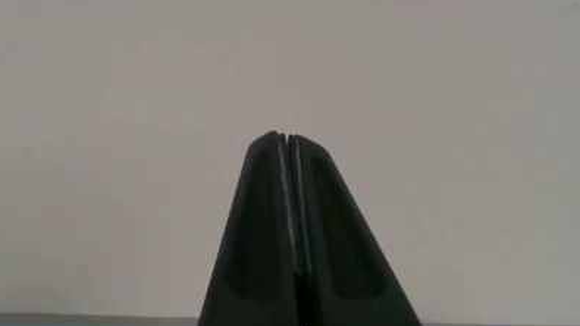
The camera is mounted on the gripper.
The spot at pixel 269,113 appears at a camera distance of 404 mm.
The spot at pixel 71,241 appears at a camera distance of 314 mm.
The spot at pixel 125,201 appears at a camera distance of 337 mm.
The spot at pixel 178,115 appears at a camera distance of 394 mm.
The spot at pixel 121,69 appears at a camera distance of 424 mm.
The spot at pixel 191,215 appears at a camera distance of 336 mm.
